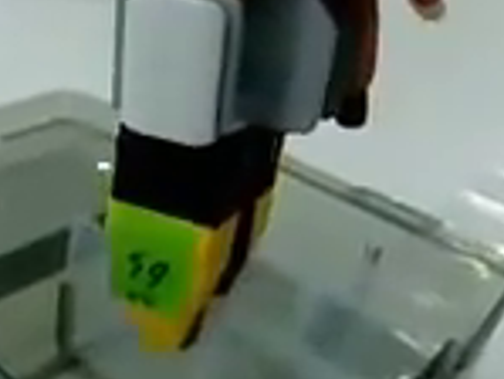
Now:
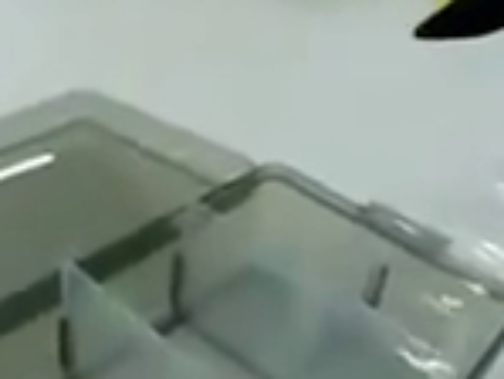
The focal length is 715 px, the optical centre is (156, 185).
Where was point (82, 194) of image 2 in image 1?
[66, 183]
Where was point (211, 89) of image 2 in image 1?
hidden
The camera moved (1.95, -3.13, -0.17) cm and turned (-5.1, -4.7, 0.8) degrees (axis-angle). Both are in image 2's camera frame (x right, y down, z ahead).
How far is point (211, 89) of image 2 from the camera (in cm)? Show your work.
In image 1: hidden, so can't triangulate
Depth ~ 44.1 cm
